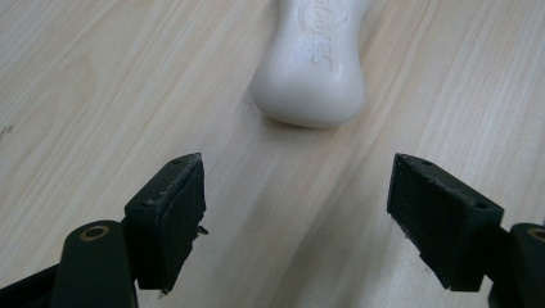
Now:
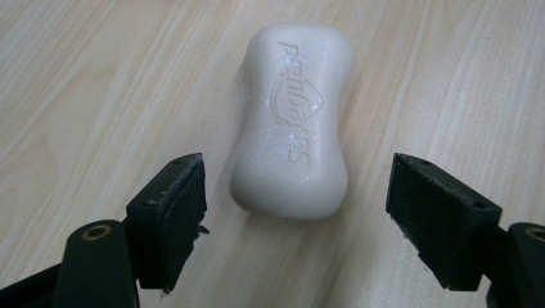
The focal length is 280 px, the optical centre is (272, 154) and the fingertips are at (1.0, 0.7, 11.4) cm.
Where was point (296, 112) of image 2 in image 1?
[321, 23]
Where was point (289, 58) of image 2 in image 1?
out of view
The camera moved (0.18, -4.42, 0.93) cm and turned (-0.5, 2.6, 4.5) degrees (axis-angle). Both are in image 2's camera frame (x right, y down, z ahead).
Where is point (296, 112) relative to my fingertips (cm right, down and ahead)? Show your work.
In image 1: (321, 23)
Lens distortion: small
Without the rotation = (321, 23) rotated by (0.5, -2.6, -4.5) degrees = (298, 18)
Parallax in y = 18 − 112 = -94 px
Pixels from centre = 18 − 154 = -136 px
Depth = (focal length × move down − pixels from centre × move ahead) / parallax = (280 × (-4.42) − (-136) × 0.93) / (-94) = (-1237.6 − (-126.48)) / (-94) = -1111.12 / (-94) = 11.8 cm
Right of the camera = (x − centre x) × depth / focal length = (296 − 272) × 11.8 / 280 = 1.0 cm
Down from the camera = (y − centre y) × depth / focal length = (112 − 154) × 11.8 / 280 = -1.8 cm
From the fingertips = (right, down, depth) − fingertips = (1.0, -1.8, 11.8) − (1.0, 0.7, 11.4) = (0.0, -2.5, 0.4) cm
Is that point where the fingertips would close? no
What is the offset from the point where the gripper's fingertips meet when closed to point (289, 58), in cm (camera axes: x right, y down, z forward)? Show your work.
In image 1: out of view, so can't triangulate
Estimated depth ≈ 12.2 cm
Right of the camera = (x − centre x) × depth / focal length = (289 − 272) × 12.2 / 280 = 0.7 cm
Down from the camera = (y − centre y) × depth / focal length = (58 − 154) × 12.2 / 280 = -4.2 cm
From the fingertips = (right, down, depth) − fingertips = (0.7, -4.2, 12.2) − (1.0, 0.7, 11.4) = (-0.3, -4.9, 0.8) cm
Is that point where the fingertips would close? no
